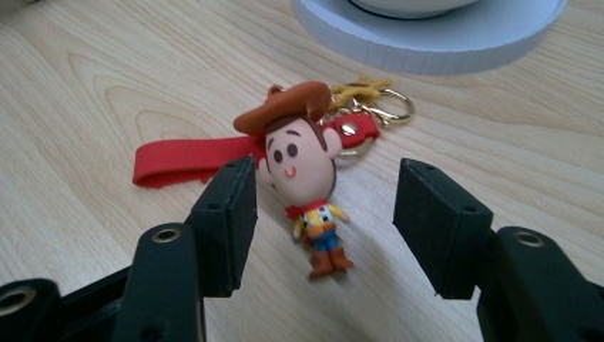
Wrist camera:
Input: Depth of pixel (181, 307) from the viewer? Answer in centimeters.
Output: 5.0 cm
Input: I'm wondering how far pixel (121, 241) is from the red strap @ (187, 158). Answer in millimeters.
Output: 42 mm
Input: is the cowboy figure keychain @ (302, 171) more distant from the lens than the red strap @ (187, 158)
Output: No
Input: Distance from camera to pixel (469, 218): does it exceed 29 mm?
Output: Yes
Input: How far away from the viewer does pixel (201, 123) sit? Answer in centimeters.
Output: 15.4 cm
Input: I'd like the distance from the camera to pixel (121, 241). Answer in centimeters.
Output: 12.4 cm
